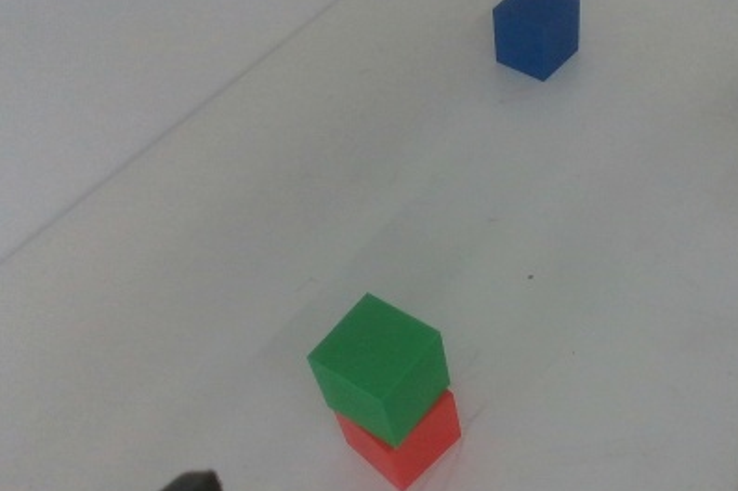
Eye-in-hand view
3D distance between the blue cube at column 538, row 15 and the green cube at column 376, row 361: 0.41 m
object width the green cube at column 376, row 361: 0.06 m
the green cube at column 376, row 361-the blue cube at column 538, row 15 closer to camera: the green cube
